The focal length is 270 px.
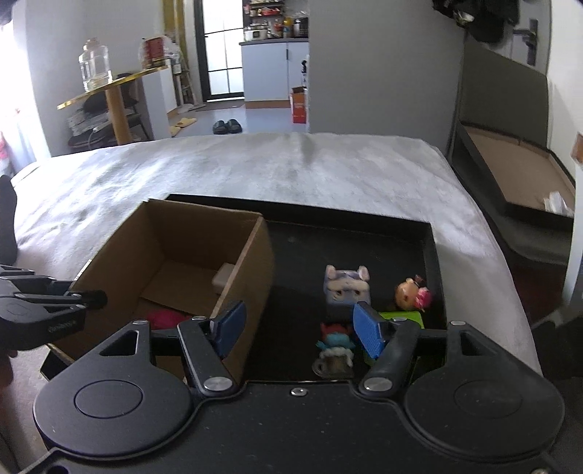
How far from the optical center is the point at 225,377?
5.9 cm

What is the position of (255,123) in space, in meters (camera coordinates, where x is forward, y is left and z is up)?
(2.073, 0.353, 0.950)

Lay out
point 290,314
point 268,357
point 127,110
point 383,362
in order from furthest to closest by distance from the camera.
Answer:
point 127,110 > point 290,314 > point 268,357 > point 383,362

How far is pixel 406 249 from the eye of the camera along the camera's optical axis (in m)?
0.33

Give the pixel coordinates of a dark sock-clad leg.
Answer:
[7, 219]

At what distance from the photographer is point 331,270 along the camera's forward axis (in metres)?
0.25

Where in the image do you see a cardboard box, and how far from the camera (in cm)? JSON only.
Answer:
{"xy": [251, 270], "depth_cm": 21.1}

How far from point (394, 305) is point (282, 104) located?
252.3 centimetres

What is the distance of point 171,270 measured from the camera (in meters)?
0.29

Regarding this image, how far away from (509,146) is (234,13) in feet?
9.66

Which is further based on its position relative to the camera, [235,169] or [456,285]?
[235,169]

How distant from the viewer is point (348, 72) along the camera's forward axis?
1.22 meters

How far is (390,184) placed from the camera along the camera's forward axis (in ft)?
1.49

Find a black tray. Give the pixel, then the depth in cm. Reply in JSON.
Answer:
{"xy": [435, 263], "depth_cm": 27.3}

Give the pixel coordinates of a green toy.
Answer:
(413,317)

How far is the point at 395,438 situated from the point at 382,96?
154.5cm

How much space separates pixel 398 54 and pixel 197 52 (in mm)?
2374

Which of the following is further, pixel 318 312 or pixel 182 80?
pixel 182 80

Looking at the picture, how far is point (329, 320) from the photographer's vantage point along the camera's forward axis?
24.7 centimetres

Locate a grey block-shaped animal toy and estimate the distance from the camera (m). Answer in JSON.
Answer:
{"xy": [348, 288], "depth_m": 0.243}

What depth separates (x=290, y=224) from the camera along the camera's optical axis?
0.36 m

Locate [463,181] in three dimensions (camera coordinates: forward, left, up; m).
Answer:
(0.543, -0.387, 0.134)

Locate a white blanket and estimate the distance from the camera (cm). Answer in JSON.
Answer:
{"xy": [292, 171], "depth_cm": 50.3}
